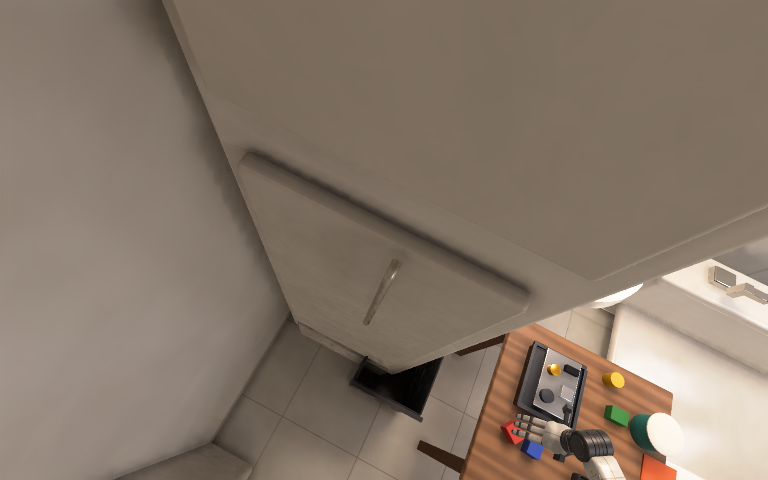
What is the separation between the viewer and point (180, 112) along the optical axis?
1.938 feet

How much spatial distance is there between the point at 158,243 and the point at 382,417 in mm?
1686

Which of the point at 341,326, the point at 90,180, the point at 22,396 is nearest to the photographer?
the point at 90,180

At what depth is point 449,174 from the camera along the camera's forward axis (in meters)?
0.364

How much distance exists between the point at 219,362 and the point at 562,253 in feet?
4.412

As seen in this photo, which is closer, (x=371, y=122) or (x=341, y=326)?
(x=371, y=122)

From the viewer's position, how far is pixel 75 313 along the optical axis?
23.03 inches

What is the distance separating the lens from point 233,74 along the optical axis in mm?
387

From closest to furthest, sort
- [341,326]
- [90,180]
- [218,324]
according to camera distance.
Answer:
[90,180] → [218,324] → [341,326]

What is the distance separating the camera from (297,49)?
1.042 feet

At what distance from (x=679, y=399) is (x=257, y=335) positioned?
234.6 cm

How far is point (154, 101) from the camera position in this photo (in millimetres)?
533

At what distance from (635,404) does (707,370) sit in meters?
1.211

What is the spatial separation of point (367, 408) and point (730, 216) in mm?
2022

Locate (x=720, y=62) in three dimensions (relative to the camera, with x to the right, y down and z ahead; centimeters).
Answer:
(17.7, -9.3, 19.3)

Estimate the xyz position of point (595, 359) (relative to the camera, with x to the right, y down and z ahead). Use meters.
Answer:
(0.854, 0.482, 1.478)

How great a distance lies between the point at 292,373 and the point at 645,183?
2052 millimetres

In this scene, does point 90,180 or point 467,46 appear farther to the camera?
point 90,180

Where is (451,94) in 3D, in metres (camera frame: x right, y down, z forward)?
(0.052, -0.113, 0.285)

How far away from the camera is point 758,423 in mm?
2093

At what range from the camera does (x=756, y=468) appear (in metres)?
1.991

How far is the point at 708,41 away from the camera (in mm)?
188

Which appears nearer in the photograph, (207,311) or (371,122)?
(371,122)
